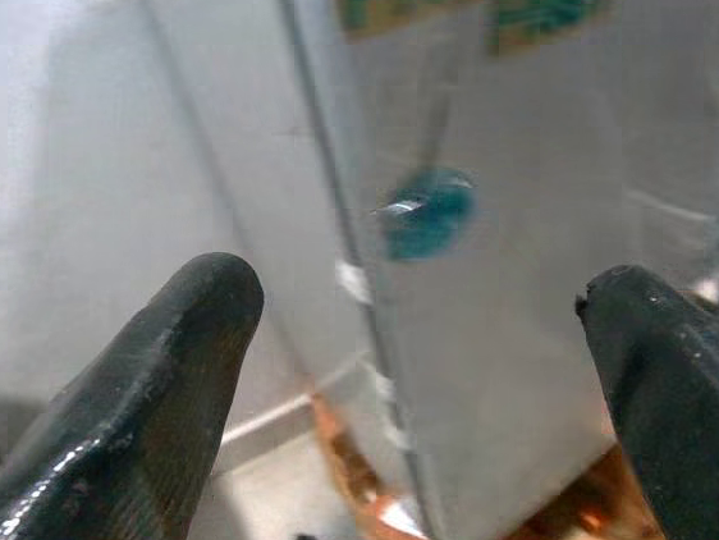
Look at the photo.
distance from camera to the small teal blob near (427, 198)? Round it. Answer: Roughly 14 inches.
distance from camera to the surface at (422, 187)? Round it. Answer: Roughly 13 inches.
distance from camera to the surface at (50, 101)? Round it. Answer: Roughly 26 inches.
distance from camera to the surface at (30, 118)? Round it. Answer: Roughly 26 inches.
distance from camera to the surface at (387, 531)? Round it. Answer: Roughly 28 inches.
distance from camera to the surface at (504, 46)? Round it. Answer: Roughly 13 inches.
